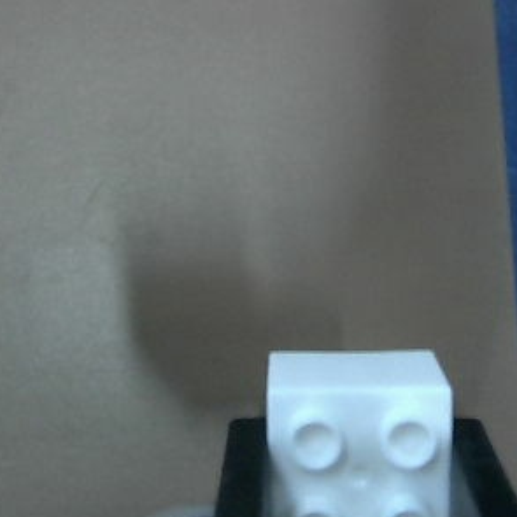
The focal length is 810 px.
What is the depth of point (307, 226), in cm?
17.4
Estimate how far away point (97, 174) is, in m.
0.17
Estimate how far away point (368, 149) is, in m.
0.17
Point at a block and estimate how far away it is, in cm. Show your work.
Position in the image: (356, 419)
Opposite edges: (270, 456), (449, 456)
Apparent size = 449 - 270 = 179 px
Actual size ≈ 3.1 cm
Depth = focal length × actual size / apparent size = 810 × 3.1 / 179 = 14.0 cm
